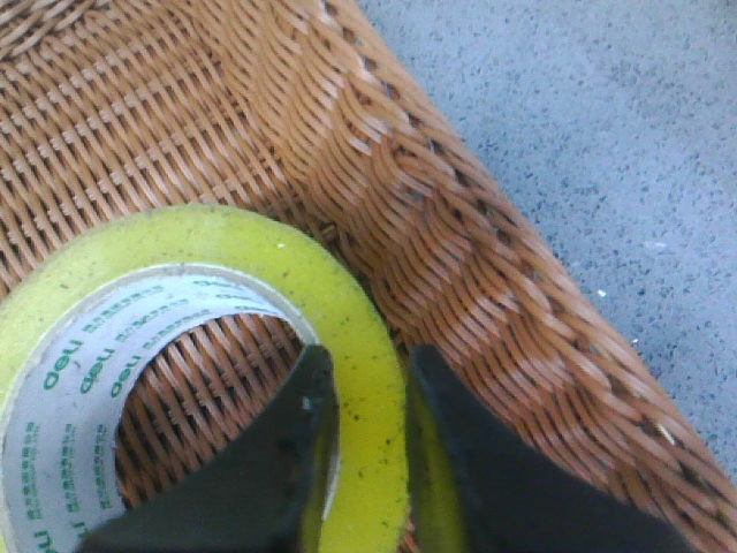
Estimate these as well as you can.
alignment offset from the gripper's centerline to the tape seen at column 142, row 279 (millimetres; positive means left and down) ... [+49, -23]
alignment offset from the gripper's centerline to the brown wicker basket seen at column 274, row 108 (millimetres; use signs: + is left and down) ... [+32, -49]
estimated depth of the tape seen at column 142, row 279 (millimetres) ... 124
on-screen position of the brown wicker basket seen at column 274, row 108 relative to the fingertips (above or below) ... above
